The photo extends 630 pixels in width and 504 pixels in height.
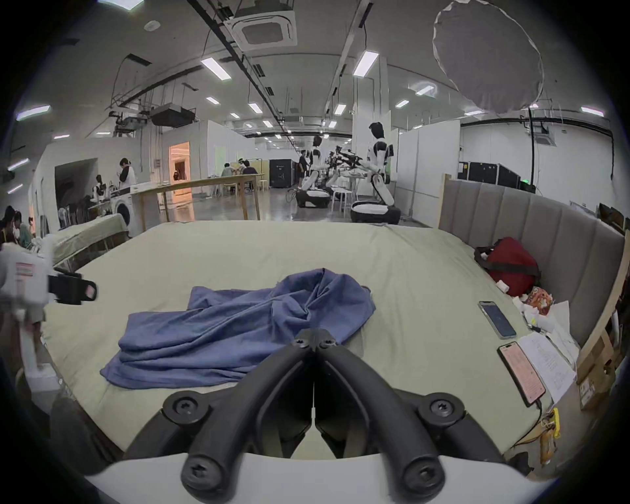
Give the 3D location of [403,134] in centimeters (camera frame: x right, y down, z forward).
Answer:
(179.2, -241.2, 303.8)

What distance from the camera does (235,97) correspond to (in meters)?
5.154

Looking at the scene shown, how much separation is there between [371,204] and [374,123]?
1.165m

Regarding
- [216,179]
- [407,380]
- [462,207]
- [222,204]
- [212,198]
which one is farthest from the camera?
[212,198]

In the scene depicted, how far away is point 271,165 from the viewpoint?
680.8cm

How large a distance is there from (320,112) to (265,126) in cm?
243.3

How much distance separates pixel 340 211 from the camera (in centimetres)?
360.6

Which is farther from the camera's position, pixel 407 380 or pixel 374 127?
pixel 374 127

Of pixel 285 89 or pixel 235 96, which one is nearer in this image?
pixel 235 96

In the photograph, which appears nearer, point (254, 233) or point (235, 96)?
point (254, 233)

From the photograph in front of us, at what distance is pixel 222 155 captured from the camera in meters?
6.228

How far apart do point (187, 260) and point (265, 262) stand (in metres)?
0.297

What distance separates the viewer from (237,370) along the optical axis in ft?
0.757

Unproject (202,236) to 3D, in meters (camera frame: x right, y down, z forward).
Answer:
(-0.558, -0.079, 0.818)

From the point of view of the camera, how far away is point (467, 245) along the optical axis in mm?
763

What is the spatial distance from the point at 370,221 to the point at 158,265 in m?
2.360

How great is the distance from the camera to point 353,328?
31.2cm

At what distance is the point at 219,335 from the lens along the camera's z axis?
0.272m

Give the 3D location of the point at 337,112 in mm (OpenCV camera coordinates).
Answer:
(826, -5289, 5742)

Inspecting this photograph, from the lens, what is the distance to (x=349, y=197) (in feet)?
11.143

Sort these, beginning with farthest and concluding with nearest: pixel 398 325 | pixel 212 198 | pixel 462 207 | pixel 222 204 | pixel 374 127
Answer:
pixel 212 198 → pixel 222 204 → pixel 374 127 → pixel 462 207 → pixel 398 325

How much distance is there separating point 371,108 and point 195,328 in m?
6.523

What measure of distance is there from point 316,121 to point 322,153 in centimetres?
480.1
